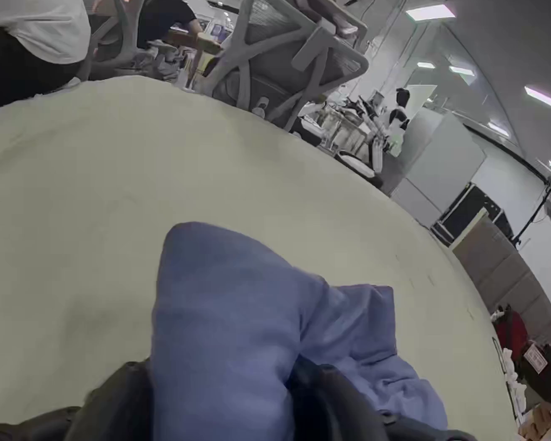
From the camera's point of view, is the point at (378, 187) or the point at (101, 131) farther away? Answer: the point at (378, 187)
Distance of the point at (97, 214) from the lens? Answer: 0.5 feet
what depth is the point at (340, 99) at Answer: 10.6 feet
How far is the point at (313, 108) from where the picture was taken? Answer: 11.5 feet
